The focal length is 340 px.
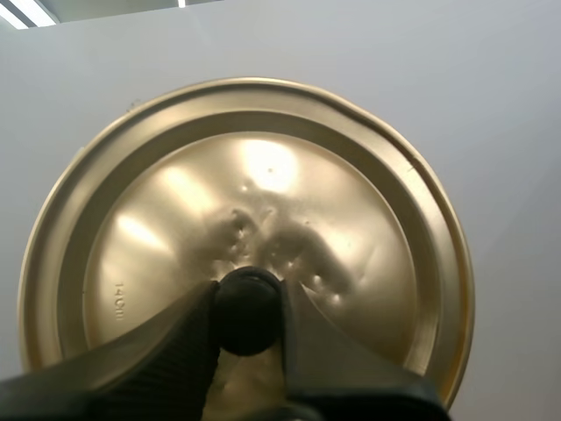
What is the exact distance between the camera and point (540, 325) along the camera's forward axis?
1.803 ft

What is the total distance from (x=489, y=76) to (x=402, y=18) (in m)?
0.151

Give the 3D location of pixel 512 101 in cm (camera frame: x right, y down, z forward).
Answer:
(31.3, -15.0, 46.7)

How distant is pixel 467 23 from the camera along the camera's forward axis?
0.424m

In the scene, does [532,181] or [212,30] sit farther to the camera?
[532,181]

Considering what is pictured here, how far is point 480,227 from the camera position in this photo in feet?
1.612

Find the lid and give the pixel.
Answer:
(264,175)

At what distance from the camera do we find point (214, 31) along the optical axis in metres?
0.341

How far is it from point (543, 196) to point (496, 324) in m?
0.209

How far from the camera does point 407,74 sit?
1.361ft

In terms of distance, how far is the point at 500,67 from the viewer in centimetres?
45.1

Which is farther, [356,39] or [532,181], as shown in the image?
[532,181]

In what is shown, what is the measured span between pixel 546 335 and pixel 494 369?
0.108m

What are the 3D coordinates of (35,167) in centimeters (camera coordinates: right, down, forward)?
(-23.6, -4.0, 31.7)

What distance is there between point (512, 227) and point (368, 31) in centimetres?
35.6

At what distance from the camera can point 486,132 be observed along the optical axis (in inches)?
18.36

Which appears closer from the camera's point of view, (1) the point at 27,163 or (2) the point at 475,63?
(1) the point at 27,163

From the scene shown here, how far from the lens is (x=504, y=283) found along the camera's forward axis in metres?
0.518
